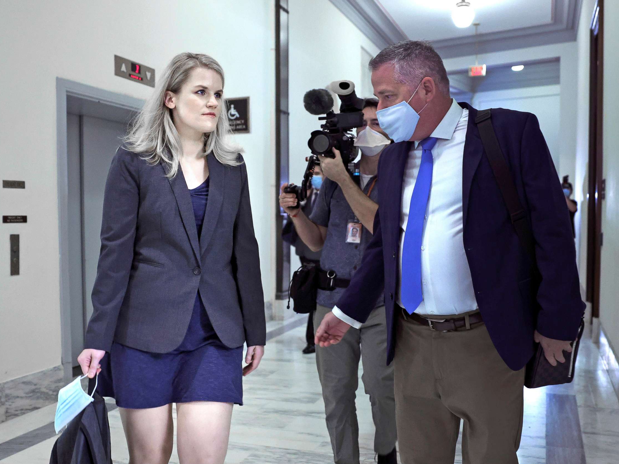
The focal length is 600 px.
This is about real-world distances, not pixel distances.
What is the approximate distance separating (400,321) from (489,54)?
10883 mm

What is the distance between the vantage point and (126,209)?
5.64 ft

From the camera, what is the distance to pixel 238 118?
5.81 meters

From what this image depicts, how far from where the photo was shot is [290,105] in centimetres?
750

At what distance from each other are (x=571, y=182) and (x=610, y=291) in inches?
291

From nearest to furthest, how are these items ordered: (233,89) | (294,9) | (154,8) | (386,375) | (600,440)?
1. (386,375)
2. (600,440)
3. (154,8)
4. (233,89)
5. (294,9)

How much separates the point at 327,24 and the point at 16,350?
6480 millimetres

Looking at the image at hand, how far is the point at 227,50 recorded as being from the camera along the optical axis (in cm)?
610

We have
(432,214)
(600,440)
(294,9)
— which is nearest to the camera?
(432,214)

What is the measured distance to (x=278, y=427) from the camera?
11.4 feet

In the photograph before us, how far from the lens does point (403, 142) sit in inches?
72.5

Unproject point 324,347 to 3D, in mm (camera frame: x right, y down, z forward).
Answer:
(60, 460, 2383)

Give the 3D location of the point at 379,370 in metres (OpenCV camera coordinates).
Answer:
(0.28, 0.56, 2.40)

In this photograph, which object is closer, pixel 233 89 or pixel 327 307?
pixel 327 307

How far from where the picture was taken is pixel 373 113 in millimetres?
2546

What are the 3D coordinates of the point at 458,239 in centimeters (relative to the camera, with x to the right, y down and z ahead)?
(42, 2, 166)

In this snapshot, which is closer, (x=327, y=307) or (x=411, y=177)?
(x=411, y=177)

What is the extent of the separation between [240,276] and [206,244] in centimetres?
16

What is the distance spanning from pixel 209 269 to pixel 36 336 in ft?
8.53

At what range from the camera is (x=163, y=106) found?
74.0 inches

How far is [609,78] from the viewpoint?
494 cm

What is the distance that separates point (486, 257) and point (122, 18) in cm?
392

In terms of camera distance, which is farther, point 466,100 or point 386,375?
point 466,100
